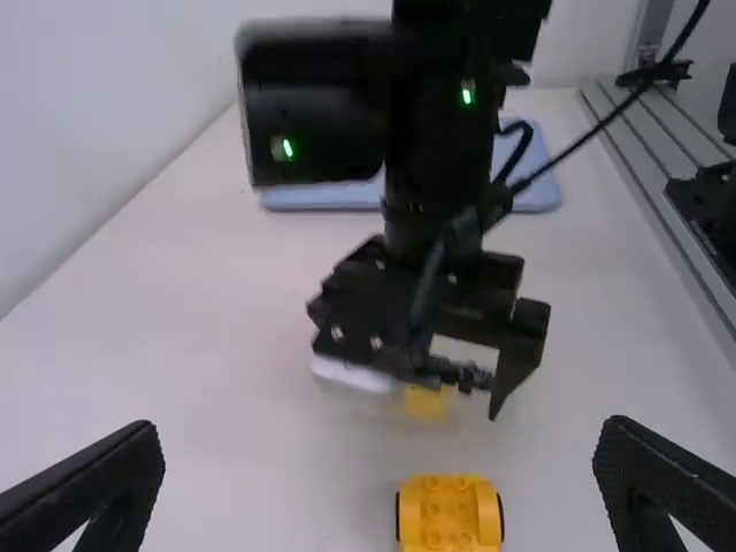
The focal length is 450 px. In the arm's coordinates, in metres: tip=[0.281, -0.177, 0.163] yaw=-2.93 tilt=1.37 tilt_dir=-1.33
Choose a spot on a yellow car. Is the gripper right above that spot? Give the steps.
Yellow car: pixel (450, 514)
Going straight down, the gripper lands: below the image
Gap right in the image ≈ 0.016 m
Gap up in the image ≈ 0.065 m
Image right, in the arm's axes = (cos(yaw), sin(yaw)) = (cos(-2.93), sin(-2.93)) = (-0.978, -0.210)
Image up, in the arm's axes = (-sin(yaw), cos(yaw)) = (0.210, -0.978)
Move = gap right × image right + gap up × image up = 0.016 × (-0.978, -0.210) + 0.065 × (0.210, -0.978) = (-0.002, -0.067) m
Target = tip + move = (0.281, -0.177) + (-0.002, -0.067) = (0.279, -0.244) m
Length of the move = √((-0.002)² + (-0.067)²) = 0.067 m
Lined up (within 0.02 m)? 0.067 ≥ 0.02, so no
